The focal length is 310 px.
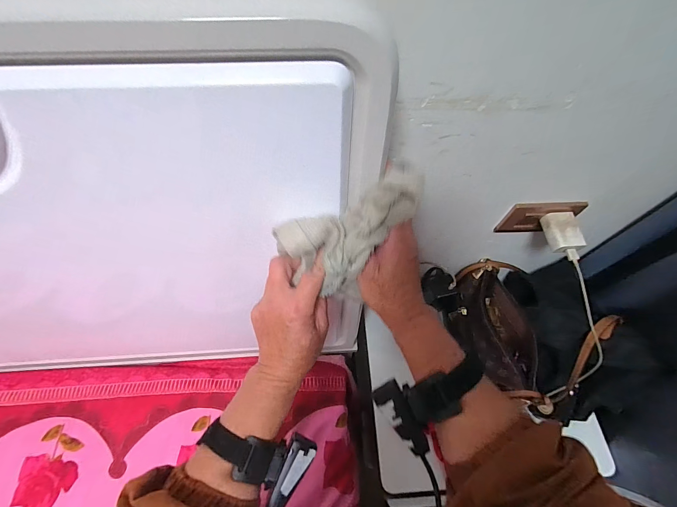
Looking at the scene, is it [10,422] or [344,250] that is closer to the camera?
[344,250]

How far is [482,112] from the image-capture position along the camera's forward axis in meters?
0.336

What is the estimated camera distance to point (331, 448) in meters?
0.578

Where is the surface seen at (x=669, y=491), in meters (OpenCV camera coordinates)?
(0.546, 0.393, 0.516)

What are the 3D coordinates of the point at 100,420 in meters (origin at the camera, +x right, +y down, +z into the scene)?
(-0.439, 0.308, 0.578)

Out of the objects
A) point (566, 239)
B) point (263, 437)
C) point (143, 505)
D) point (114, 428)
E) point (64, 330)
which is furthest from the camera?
point (64, 330)

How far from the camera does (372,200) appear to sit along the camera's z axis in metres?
0.275

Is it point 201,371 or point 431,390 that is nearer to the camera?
point 431,390

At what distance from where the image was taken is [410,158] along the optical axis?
37.4 centimetres

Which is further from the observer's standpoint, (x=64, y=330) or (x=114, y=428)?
(x=64, y=330)

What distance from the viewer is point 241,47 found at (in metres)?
0.190

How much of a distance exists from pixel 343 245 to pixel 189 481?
0.819 feet

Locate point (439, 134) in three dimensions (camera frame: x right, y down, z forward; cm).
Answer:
(11.4, -13.5, 35.5)

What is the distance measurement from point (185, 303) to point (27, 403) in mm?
325

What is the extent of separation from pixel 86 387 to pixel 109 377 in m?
0.049

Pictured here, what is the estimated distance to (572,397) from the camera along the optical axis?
0.605 meters

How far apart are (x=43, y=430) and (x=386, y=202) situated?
29.10 inches

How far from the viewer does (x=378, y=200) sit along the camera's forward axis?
0.907ft

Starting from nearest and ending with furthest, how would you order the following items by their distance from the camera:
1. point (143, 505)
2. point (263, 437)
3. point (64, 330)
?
1. point (143, 505)
2. point (263, 437)
3. point (64, 330)

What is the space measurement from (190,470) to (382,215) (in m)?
0.292

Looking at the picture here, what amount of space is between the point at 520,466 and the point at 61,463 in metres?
0.723

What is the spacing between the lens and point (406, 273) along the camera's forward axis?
31.0 cm

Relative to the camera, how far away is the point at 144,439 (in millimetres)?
561
